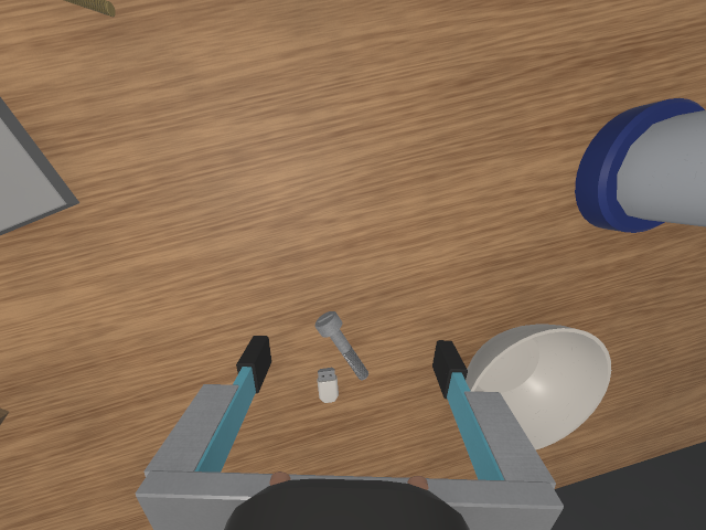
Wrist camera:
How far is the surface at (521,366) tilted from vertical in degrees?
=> 90 degrees.
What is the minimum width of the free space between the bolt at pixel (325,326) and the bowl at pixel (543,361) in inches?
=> 3.0 inches.
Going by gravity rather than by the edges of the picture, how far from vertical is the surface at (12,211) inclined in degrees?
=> 90 degrees.
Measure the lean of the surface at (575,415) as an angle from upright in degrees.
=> 18 degrees.
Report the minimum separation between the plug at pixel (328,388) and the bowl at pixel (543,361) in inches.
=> 4.0 inches.
